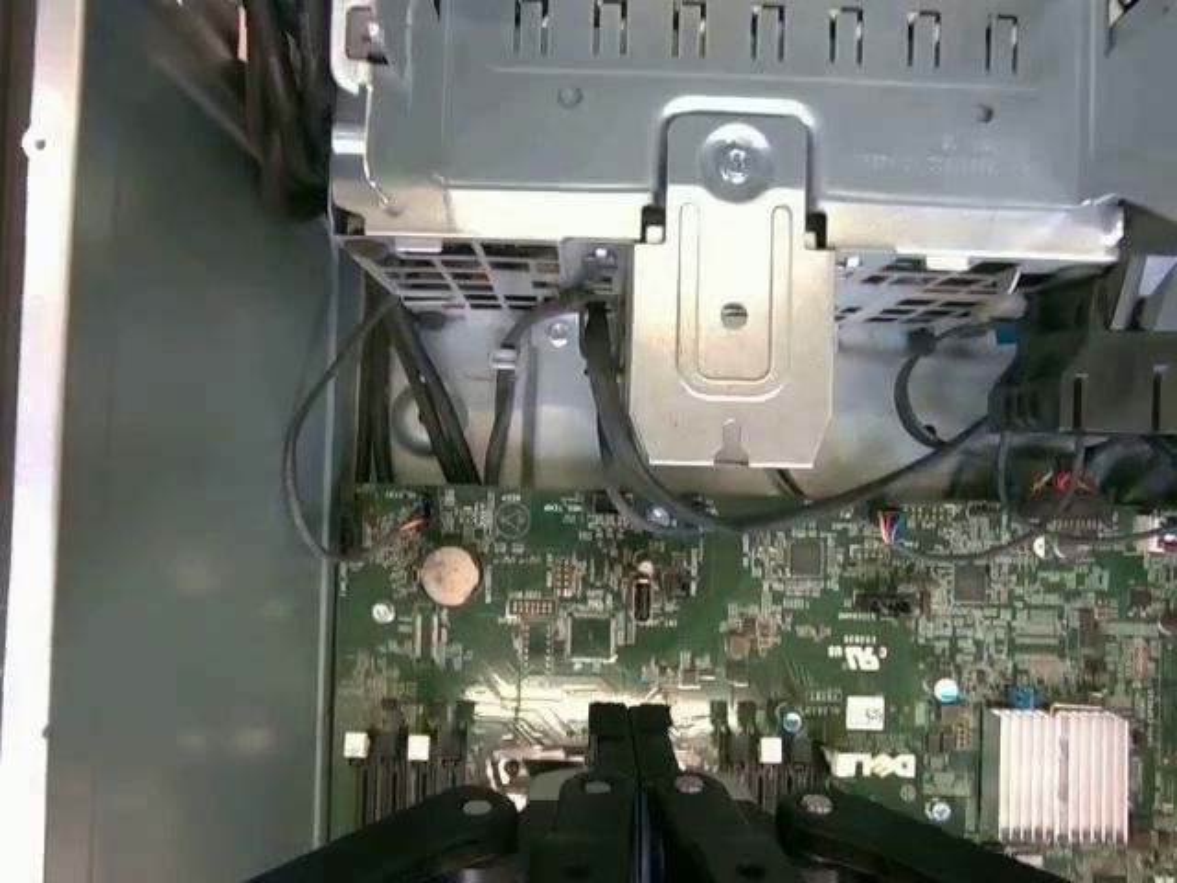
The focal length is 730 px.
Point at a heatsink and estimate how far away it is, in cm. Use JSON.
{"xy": [1052, 764], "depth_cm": 24.4}
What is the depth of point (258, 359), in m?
0.193
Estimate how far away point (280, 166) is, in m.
0.173
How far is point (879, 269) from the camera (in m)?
0.192
